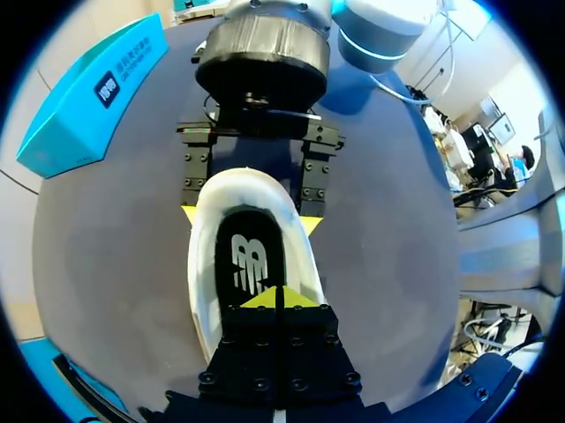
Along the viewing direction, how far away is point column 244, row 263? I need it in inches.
roughly 5.9 in
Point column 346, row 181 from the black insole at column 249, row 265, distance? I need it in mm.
roughly 159 mm
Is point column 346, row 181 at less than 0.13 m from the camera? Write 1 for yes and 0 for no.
0
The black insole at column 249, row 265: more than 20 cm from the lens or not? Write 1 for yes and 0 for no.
0
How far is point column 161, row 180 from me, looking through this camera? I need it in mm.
roughly 197 mm
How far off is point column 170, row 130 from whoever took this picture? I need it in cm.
roughly 21.5 cm
